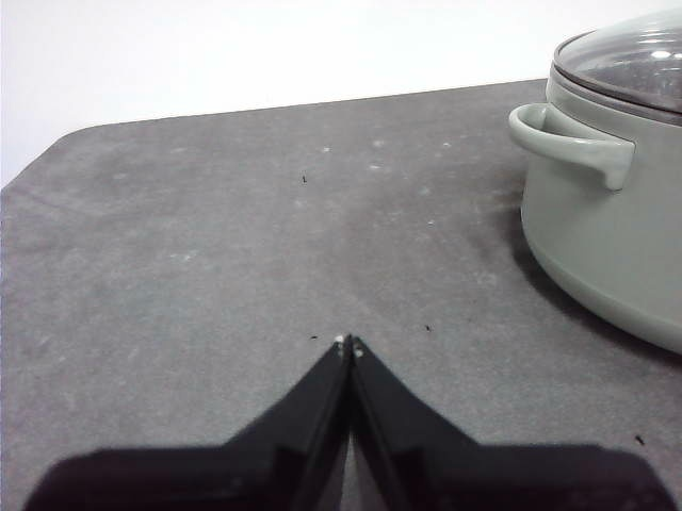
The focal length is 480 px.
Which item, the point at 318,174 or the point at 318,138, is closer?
the point at 318,174

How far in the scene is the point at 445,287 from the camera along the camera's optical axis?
34.1 centimetres

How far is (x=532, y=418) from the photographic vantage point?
0.25 meters

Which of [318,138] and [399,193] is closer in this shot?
[399,193]

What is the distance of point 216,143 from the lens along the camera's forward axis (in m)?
0.62

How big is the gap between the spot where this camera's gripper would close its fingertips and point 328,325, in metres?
0.18

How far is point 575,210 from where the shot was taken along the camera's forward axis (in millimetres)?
272

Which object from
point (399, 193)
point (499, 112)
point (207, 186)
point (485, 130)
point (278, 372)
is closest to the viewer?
point (278, 372)

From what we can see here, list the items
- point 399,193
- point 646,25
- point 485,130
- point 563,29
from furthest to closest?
1. point 563,29
2. point 485,130
3. point 399,193
4. point 646,25

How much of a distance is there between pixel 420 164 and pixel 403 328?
0.26 meters

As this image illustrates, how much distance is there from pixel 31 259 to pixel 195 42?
40.2 centimetres

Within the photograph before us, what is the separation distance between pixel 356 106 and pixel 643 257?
0.52 meters

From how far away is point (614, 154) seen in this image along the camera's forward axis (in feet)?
0.76

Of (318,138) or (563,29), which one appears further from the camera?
(563,29)

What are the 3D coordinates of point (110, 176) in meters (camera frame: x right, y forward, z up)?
(-0.270, 0.552, 0.091)

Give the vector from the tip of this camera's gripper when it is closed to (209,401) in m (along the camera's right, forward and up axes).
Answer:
(-0.078, 0.138, -0.055)

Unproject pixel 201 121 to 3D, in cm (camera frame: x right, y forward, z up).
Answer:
(-21.1, 69.6, 19.3)

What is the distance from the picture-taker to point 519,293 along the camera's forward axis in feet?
1.08

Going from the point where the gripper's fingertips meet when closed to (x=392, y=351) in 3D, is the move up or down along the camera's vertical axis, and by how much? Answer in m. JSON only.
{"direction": "down", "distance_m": 0.031}

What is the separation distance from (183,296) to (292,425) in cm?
29.0

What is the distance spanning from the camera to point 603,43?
33.1cm

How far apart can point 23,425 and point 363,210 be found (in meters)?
0.29

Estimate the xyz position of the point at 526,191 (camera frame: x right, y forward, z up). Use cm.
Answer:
(12.3, 33.5, 4.5)

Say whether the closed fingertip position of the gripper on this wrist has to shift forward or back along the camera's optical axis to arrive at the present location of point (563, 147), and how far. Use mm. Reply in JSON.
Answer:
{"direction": "forward", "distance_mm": 105}

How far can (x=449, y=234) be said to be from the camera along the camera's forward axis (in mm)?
398

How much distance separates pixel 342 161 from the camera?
53.9 centimetres

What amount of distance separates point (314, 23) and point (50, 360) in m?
0.55
